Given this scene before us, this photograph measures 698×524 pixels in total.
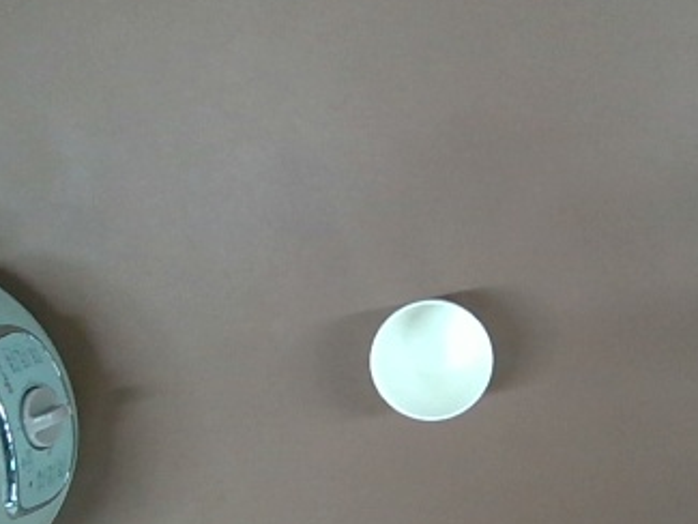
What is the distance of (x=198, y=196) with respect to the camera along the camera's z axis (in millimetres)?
615

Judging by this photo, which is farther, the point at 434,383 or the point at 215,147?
the point at 215,147

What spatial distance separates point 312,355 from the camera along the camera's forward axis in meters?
0.615

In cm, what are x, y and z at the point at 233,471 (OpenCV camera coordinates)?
(-8.6, 15.7, 63.2)

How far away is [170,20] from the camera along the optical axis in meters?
0.606

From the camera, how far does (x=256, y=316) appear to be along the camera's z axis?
618 mm

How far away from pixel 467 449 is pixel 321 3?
33.7 centimetres

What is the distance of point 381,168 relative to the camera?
1.956 feet

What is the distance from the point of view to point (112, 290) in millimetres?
631

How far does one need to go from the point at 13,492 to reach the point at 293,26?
360 mm

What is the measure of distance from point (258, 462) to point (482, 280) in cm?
21.6

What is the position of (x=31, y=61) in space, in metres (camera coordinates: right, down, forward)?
(-0.225, -0.143, 0.622)

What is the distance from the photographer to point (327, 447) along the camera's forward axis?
0.620 m

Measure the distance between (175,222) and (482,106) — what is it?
23.6 centimetres

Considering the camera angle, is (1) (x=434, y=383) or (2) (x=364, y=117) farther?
(2) (x=364, y=117)

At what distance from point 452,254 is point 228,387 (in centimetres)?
19.2

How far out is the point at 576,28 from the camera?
0.569 meters

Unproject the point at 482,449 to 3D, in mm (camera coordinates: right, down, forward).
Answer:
(99, 139, 605)

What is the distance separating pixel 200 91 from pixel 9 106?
0.140 meters

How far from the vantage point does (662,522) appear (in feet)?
1.940
